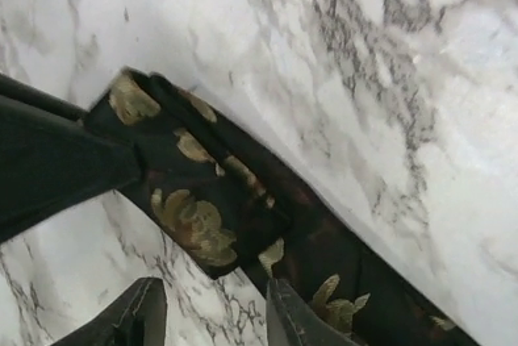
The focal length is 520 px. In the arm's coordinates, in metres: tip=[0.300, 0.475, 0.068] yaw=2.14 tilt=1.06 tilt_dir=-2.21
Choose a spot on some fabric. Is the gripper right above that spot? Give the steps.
Fabric: at (224, 197)
Going straight down, the gripper lands at: (289, 286)
Offset right in the picture: about -0.009 m
Offset up in the picture: about 0.031 m
Picture right, in the arm's axes = (cos(yaw), sin(yaw)) = (cos(2.14), sin(2.14)) = (-0.539, 0.842)
Picture up, in the arm's axes = (-sin(yaw), cos(yaw)) = (-0.842, -0.539)
Move = offset right * picture right + offset up * picture up = -0.009 * (-0.539, 0.842) + 0.031 * (-0.842, -0.539) = (-0.021, -0.024) m
Target = tip + move = (0.300, 0.475) + (-0.021, -0.024) = (0.279, 0.451) m
Distance to move = sqrt((-0.021)^2 + (-0.024)^2) = 0.032 m
Lined up (within 0.02 m)? 0.032 >= 0.02, so no
